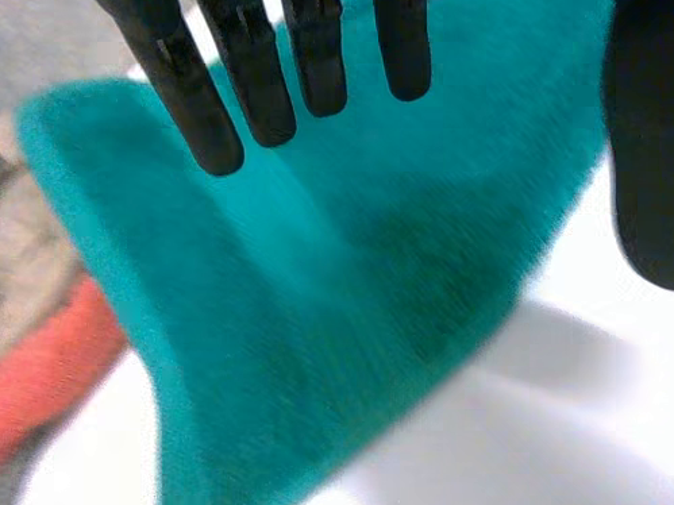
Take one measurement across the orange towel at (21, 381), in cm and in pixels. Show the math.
Actual span ≈ 3.5 cm
Opposite edges: (1, 361), (56, 417)
Apparent span = √((56 − 1)² + (417 − 361)²) = 78 px
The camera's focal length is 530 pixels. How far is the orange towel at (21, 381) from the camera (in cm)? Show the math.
Depth = focal length × actual span ÷ apparent span = 530 × 3.5 ÷ 78 = 23.8 cm
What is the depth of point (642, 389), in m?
0.15
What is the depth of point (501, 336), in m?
0.17
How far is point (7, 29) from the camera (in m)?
0.53
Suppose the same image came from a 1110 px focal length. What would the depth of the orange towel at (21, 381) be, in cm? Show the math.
Depth = focal length × actual span ÷ apparent span = 1110 × 3.5 ÷ 78 = 49.8 cm
